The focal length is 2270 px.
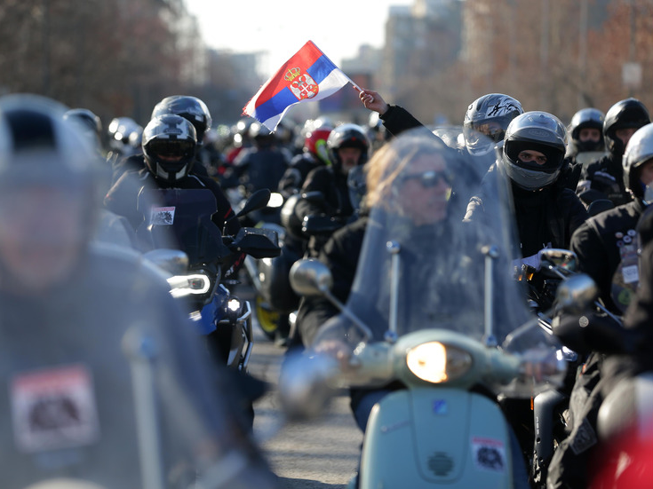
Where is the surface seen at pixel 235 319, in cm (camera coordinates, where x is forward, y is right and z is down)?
(1284, -51, 43)

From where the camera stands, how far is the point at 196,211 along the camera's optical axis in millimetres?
12880

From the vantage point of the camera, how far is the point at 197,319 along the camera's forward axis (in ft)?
39.0

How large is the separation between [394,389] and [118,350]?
2.58m

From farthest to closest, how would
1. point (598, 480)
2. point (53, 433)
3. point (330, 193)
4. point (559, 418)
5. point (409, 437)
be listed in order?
point (330, 193)
point (559, 418)
point (598, 480)
point (409, 437)
point (53, 433)

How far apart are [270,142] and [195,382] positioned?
27616 mm

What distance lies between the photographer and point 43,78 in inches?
3141

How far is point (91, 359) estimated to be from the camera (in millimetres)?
5335

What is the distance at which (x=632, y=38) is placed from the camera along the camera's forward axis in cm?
6036

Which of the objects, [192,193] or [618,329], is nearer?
[618,329]

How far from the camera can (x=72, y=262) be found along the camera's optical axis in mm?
5327

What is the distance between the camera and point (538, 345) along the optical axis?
290 inches

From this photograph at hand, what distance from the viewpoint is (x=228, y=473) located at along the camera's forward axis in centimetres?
563

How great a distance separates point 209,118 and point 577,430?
1033cm

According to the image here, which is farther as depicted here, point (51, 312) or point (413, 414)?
point (413, 414)

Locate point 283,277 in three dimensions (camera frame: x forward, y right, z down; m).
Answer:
(10.39, -0.19, 0.15)

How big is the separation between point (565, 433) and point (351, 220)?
7283 millimetres

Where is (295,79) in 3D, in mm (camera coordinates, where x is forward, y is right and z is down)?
(13624, -186, -991)

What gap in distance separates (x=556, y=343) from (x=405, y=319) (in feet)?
2.51

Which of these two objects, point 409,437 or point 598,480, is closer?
point 409,437

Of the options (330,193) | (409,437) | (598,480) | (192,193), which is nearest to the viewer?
(409,437)

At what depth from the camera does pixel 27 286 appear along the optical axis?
17.2 ft

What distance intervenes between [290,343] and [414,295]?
3.70ft
